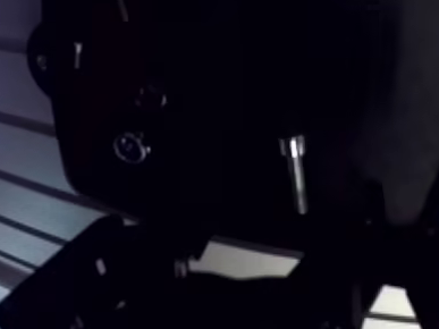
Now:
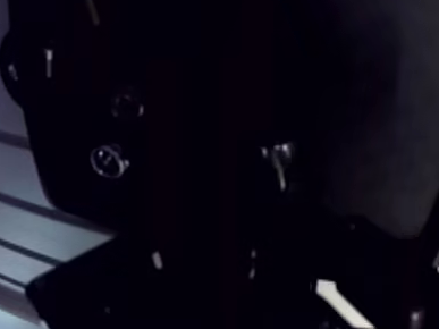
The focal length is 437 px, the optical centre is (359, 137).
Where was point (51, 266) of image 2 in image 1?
[65, 247]
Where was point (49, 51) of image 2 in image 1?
[78, 44]
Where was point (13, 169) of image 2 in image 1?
[33, 154]
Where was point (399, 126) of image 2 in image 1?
[399, 121]
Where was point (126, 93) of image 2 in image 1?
[150, 85]
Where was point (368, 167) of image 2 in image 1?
[369, 158]
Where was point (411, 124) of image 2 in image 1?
[409, 120]
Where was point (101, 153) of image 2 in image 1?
[124, 140]
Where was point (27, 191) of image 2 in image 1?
[47, 174]
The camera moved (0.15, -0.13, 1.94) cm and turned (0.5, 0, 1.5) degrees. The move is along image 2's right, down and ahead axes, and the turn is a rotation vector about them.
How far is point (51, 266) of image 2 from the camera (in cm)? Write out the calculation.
Match in image 1: (65, 247)
Lens distortion: too large to triangulate
Depth by eye ≈ 23.8 cm
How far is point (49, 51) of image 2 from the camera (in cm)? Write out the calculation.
Match in image 1: (78, 44)
Lens distortion: too large to triangulate
Depth by eye ≈ 14.8 cm
